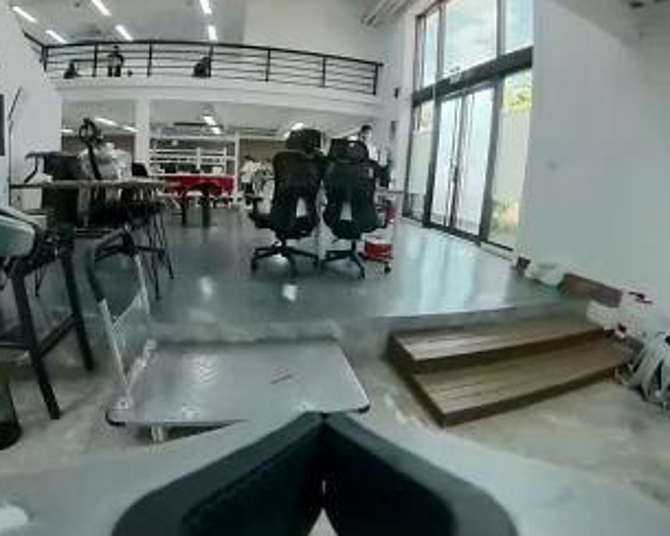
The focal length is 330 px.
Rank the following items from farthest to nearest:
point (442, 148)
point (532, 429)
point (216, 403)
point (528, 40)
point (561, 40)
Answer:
point (442, 148), point (528, 40), point (561, 40), point (532, 429), point (216, 403)

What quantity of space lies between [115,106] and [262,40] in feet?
11.532

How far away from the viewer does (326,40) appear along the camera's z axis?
6402mm

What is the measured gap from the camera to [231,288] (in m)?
2.298

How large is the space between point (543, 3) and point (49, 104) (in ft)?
21.999

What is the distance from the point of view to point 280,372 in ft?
5.239

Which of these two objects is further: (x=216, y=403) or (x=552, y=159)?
(x=552, y=159)

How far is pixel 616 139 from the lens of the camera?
2.328 m

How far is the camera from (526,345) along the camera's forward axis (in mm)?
2023

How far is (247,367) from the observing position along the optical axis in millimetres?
1594

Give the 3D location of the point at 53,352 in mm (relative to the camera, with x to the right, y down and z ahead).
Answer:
(-1691, 543, 1625)

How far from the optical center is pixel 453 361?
187.4 centimetres

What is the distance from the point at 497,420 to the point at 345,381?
2.769 ft

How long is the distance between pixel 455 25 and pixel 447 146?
2.209m

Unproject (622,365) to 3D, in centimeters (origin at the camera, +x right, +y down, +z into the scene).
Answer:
(207.3, 74.0, 193.9)

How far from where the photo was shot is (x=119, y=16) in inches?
221.03

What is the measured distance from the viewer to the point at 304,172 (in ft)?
8.344

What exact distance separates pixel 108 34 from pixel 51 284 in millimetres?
7912

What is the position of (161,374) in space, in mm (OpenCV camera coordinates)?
(-822, 519, 1447)

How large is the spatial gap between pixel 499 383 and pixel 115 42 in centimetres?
847.3

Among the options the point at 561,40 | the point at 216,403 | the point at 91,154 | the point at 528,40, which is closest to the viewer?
the point at 216,403

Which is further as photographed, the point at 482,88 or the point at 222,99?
the point at 222,99

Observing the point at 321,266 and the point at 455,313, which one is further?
the point at 321,266
